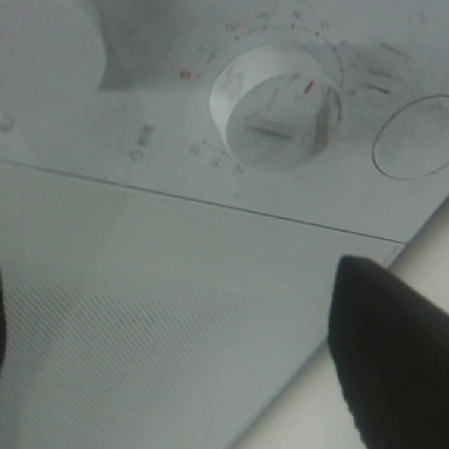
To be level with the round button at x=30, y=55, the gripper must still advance 4.3 cm.
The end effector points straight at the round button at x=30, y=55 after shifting 3.2 cm left and 4.2 cm up.
